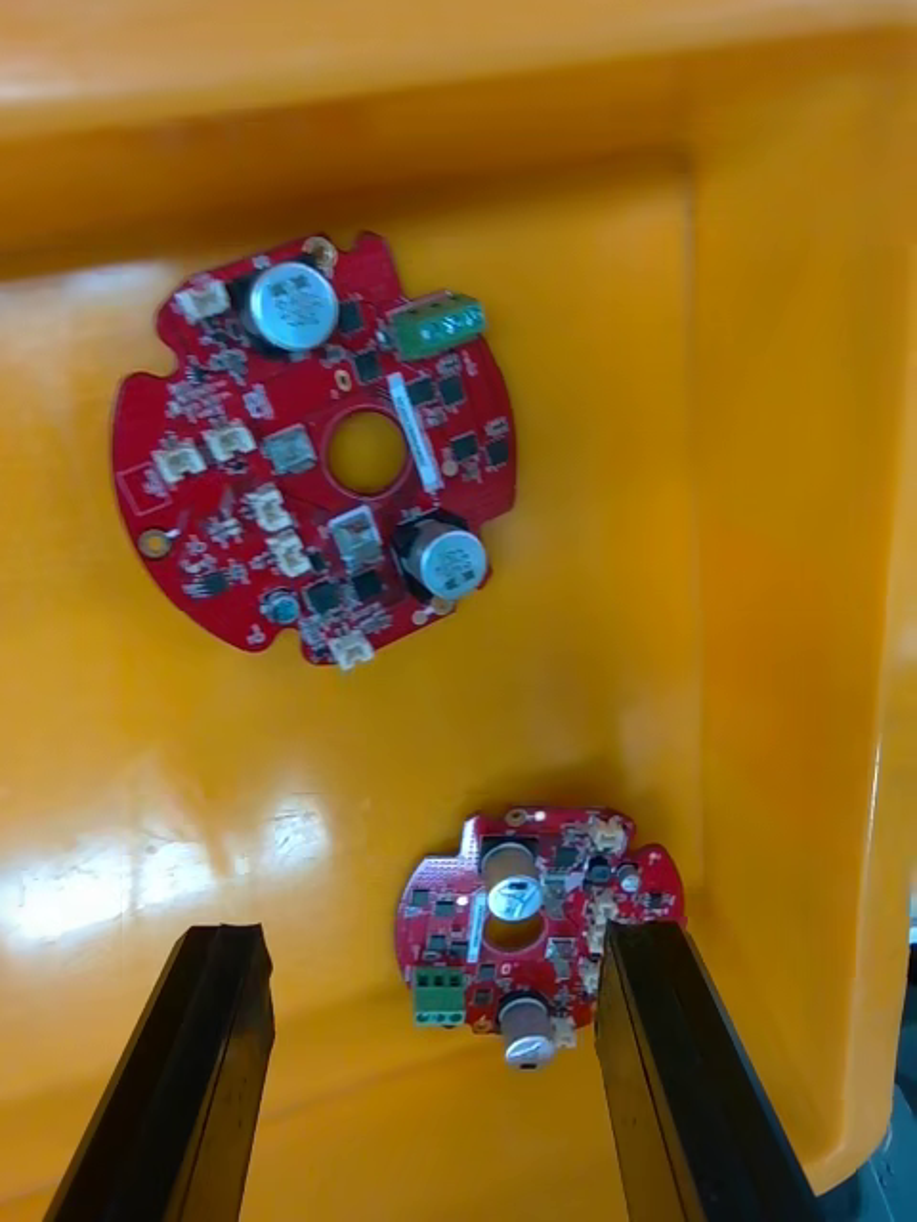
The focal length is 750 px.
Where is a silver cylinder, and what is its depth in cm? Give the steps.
Position in the image: (526, 1033)
Opposite edges: (503, 1037), (550, 1029)
Size in the image = √((550 − 503)² + (1037 − 1029)²) = 48 px
Actual size ≈ 1.5 cm
Distance from the camera = focal length × actual size ÷ size in the image = 750 × 1.5 ÷ 48 = 23.4 cm
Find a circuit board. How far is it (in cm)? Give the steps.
Position in the image: (230, 485)
Opposite edges: (256, 255), (372, 653)
Size in the image = √((372 − 256)² + (653 − 255)²) = 415 px
Actual size ≈ 8.9 cm
Distance from the camera = focal length × actual size ÷ size in the image = 750 × 8.9 ÷ 415 = 16.1 cm
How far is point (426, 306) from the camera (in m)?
0.160
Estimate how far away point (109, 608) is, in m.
0.176
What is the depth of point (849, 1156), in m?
0.217
